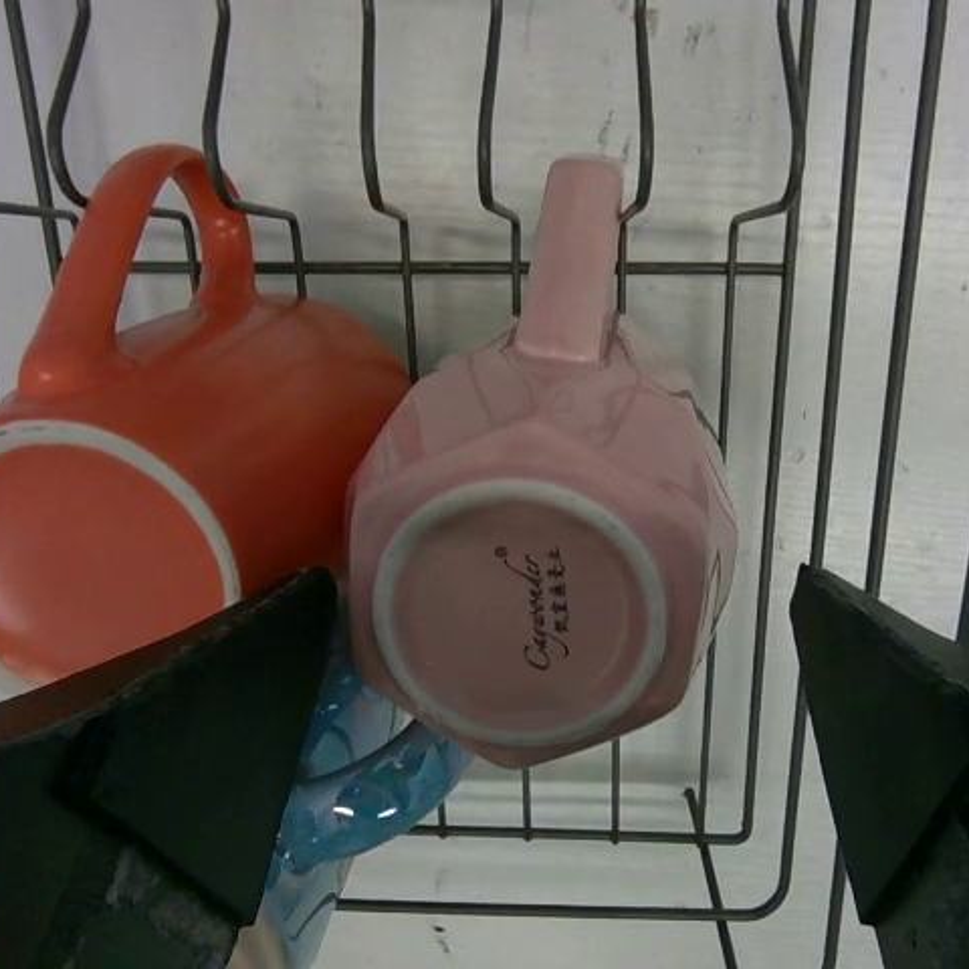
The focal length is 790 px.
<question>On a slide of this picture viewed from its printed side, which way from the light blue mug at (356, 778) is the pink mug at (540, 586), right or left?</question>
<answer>Right.</answer>
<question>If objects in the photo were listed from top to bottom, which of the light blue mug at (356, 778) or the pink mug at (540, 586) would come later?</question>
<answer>The light blue mug.</answer>
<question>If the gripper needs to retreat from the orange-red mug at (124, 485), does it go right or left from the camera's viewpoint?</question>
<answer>Right.</answer>
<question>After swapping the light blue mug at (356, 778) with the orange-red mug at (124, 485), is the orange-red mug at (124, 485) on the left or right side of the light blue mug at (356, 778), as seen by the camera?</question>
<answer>Right.</answer>
